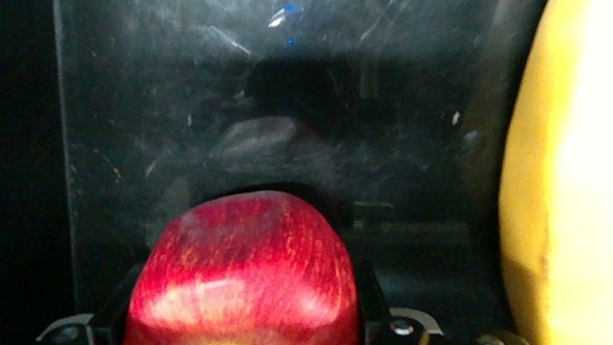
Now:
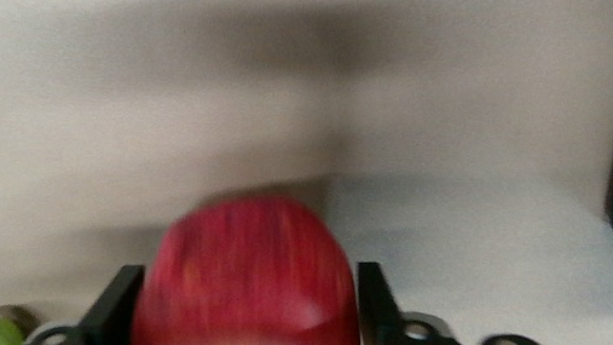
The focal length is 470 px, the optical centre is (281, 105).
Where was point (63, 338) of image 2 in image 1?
on the gripper
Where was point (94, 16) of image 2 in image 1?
out of view
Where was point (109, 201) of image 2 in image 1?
out of view
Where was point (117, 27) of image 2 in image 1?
out of view
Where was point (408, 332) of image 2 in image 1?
on the gripper
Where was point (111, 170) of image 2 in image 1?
out of view
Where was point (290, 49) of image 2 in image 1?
out of view
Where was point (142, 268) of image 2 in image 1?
on the gripper
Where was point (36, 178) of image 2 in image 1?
out of view
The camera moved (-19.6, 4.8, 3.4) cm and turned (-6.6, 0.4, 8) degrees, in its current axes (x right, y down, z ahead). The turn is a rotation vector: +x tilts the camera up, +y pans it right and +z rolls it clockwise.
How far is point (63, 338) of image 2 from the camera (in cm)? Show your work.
Match in image 1: it moves with the camera, so can't triangulate
Depth ≈ 11.1 cm
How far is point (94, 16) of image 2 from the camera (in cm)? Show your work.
Match in image 1: out of view, so can't triangulate
Depth ≈ 14.4 cm
